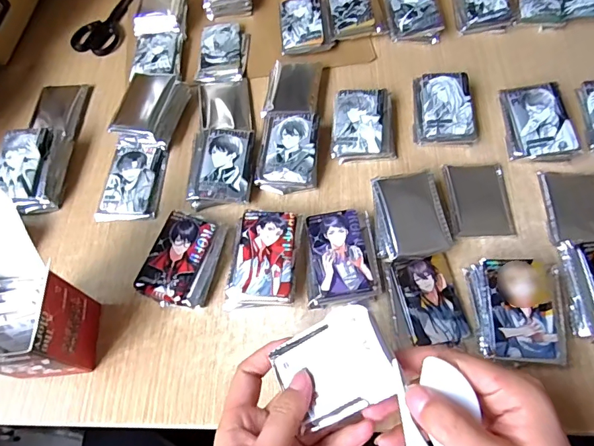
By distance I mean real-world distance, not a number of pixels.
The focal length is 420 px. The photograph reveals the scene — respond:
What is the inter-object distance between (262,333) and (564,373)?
0.272 meters

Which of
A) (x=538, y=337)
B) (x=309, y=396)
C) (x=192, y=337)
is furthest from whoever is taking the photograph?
(x=192, y=337)

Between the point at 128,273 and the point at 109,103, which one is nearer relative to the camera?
the point at 128,273

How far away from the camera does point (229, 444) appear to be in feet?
0.934

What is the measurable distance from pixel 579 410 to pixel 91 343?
0.436 m

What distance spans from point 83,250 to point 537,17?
63.5 centimetres

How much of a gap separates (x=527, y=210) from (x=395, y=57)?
0.867ft

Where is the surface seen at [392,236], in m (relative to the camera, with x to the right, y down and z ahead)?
(0.095, 0.014, 0.420)

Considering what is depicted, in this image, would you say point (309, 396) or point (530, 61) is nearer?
point (309, 396)

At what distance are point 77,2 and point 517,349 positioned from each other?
752 mm

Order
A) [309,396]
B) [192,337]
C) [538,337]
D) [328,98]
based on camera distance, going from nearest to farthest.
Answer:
[309,396] < [538,337] < [192,337] < [328,98]

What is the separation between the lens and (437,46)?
1.857ft

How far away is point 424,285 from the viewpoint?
40.5 cm

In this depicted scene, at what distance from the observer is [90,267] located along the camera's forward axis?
0.438 m

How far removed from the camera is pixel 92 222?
1.529 feet

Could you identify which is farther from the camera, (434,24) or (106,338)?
(434,24)

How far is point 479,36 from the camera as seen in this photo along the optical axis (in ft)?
1.846

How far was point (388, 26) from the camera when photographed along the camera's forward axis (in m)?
0.571

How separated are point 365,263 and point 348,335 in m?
0.126

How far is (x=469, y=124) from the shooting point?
0.470 metres

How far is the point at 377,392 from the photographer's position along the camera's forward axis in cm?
27.7

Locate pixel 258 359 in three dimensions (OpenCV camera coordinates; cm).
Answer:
(-3.0, 10.7, 32.9)

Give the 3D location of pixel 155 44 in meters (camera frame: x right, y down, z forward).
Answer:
(-0.189, -0.238, 0.560)
